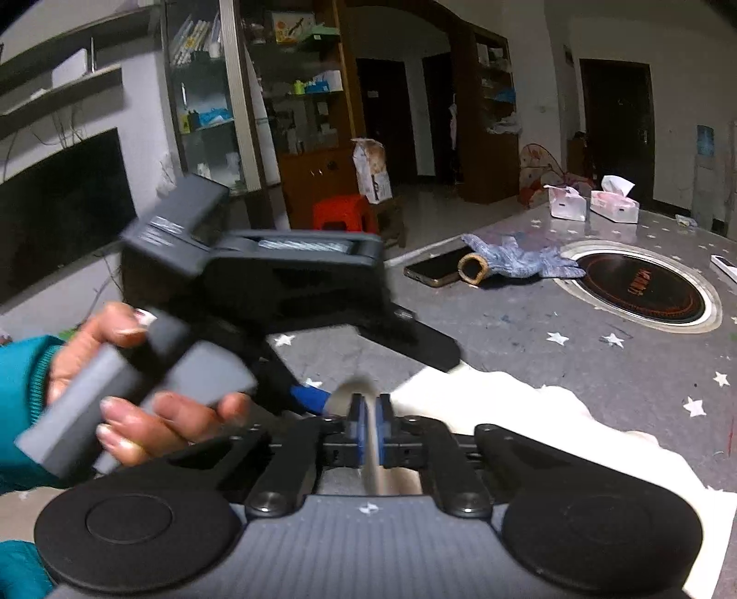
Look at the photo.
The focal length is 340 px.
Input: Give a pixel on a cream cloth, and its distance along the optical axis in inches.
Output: (530, 415), 9.0 in
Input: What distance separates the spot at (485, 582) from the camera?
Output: Relative to the camera, the spot at (485, 582) sits at a depth of 1.4 in.
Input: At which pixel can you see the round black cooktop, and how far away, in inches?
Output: (640, 288), 15.1 in
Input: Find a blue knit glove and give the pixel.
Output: (516, 261)
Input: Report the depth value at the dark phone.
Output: Looking through the camera, the dark phone is about 18.8 in away.
